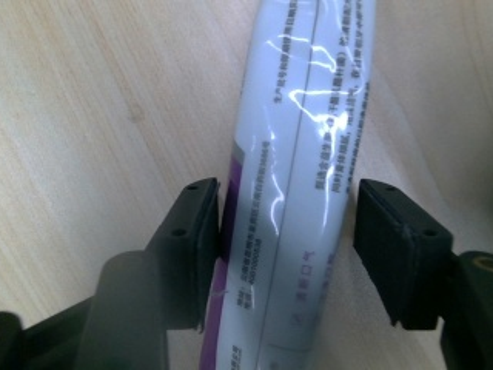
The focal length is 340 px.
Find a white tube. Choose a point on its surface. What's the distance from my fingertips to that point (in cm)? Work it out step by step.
Where the fingertips would meet: pixel (284, 204), depth: about 11.2 cm
White tube: pixel (307, 73), depth: about 8.8 cm
Ahead = object depth - fingertip depth = 8.8 - 11.2 = -2.4 cm
Right of the fingertips: about 0.4 cm
Down from the fingertips: about -3.6 cm
Total distance = sqrt(ahead^2 + right^2 + down^2) = sqrt((-2.4)^2 + 0.4^2 + (-3.6)^2) = 4.3 cm
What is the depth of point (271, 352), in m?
0.088
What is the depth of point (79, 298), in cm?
11.7
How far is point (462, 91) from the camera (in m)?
0.113
